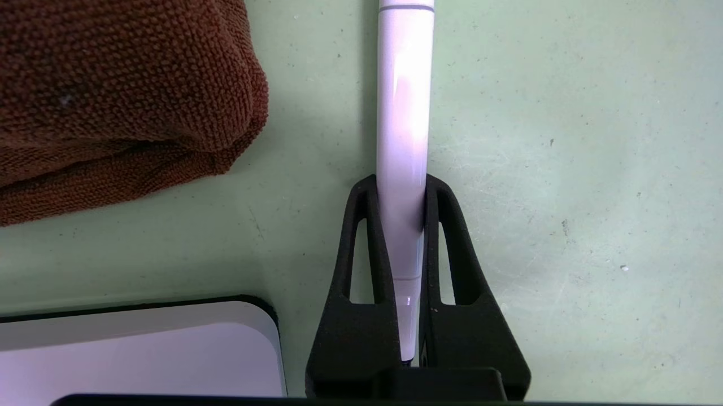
In this picture, how far from the camera is the spot at (648, 106)? Answer in cm. Round it. Return JSON.
=> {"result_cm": 11}
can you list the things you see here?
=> there's a slim white pen-like object, a black gripper, a brown cloth, a white object with a rounded corner and a pale greenish surface.
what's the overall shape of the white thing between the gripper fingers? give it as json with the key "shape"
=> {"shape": "long thin cylinder"}
Estimate depth: the slim white pen at (402, 113). Answer in cm. Round it. Return JSON.
=> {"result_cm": 9}
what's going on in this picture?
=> a black gripper has its two fingers around a slim white pen-like object over a pale green surface, with a brown cloth and a white rounded-corner object off to the left.
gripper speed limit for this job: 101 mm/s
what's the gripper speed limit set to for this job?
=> the gripper speed limit is 101 mm/s.
Checking: how far is the spot at (311, 85) from my camera right now? Answer in cm. Round it. Return JSON.
=> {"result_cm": 11}
